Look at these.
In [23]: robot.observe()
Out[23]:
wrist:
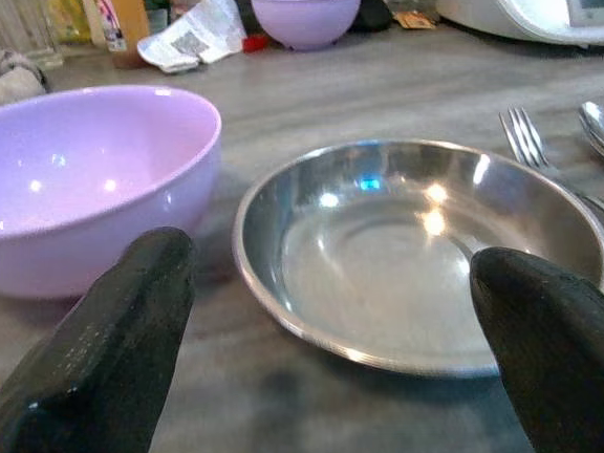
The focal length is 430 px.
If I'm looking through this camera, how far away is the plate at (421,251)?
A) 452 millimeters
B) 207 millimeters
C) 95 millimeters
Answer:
B)
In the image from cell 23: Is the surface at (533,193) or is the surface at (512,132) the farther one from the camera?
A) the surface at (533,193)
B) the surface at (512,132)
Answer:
B)
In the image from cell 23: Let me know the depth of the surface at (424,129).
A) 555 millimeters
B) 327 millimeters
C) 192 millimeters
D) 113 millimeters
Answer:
B)
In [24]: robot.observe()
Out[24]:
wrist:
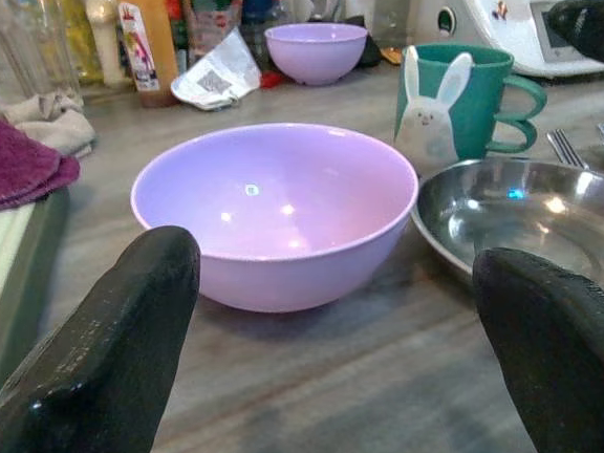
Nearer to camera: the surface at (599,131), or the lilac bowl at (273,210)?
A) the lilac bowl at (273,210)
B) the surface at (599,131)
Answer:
A)
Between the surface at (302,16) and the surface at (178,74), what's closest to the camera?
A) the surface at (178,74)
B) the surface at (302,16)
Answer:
A)
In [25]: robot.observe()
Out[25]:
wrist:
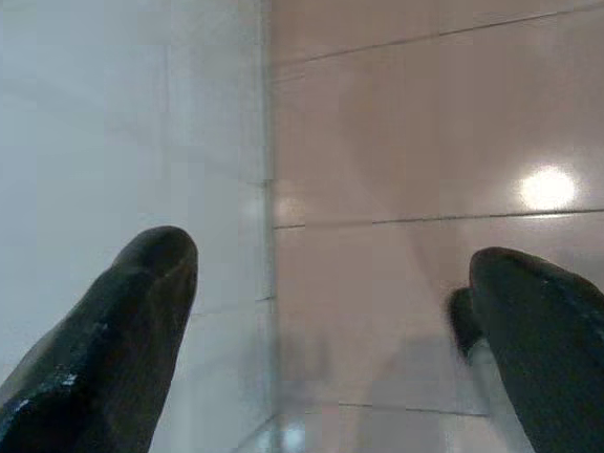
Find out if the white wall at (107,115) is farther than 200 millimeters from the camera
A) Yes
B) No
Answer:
A)
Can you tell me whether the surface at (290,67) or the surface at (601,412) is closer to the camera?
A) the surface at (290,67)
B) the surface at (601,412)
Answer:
B)
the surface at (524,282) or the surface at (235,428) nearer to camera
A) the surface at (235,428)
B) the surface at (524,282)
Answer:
B)
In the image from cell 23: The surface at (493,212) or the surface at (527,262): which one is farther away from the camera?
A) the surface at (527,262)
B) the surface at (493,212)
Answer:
B)
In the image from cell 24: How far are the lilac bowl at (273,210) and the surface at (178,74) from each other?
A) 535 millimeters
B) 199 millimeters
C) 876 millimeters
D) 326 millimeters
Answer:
D)
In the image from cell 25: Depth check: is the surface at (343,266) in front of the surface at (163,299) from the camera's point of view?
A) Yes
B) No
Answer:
B)
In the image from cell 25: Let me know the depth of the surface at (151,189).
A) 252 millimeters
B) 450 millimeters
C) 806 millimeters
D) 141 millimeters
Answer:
B)
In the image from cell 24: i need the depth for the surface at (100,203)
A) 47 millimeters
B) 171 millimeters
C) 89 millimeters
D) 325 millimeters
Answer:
D)
